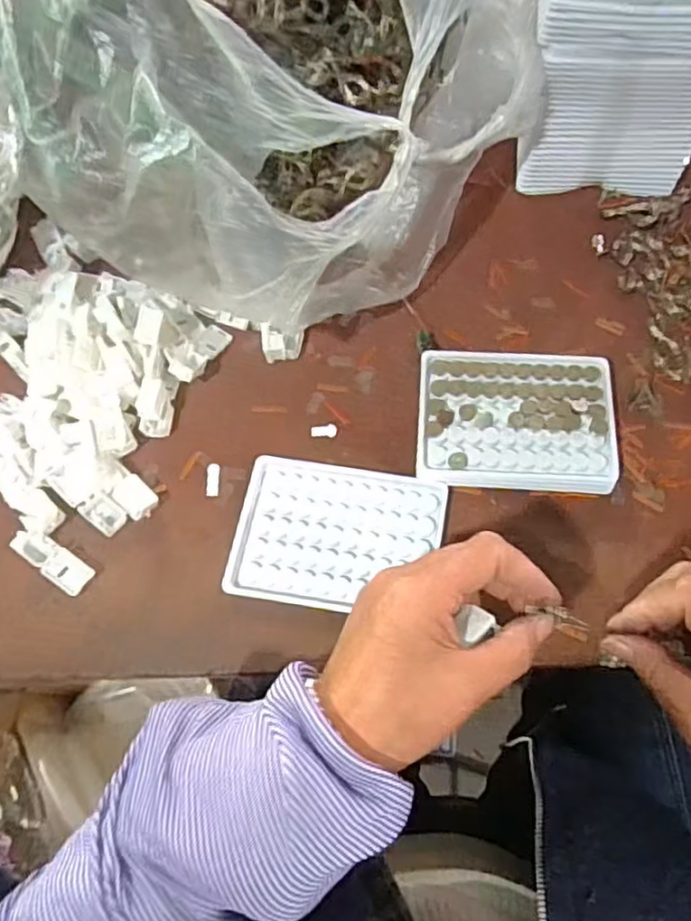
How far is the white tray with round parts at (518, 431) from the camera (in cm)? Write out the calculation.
Edge pixels: (417, 425), (616, 425)
Physical span ≈ 13.6 cm
Span in pixels = 616 − 417 = 199 px
Focal length ≈ 670 px
Depth = focal length × physical span ÷ span in pixels = 670 × 13.6 ÷ 199 = 45.8 cm
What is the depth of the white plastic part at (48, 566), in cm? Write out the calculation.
Edge pixels: (15, 532), (86, 586)
Physical span ≈ 5.6 cm
Span in pixels = √((86 − 15)² + (586 − 532)²) = 89 px
Depth = focal length × physical span ÷ span in pixels = 670 × 5.6 ÷ 89 = 42.2 cm
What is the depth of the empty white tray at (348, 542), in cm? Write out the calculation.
Edge pixels: (239, 516), (438, 547)
Physical span ≈ 13.2 cm
Span in pixels = √((438 − 239)² + (547 − 516)²) = 201 px
Depth = focal length × physical span ÷ span in pixels = 670 × 13.2 ÷ 201 = 44.0 cm
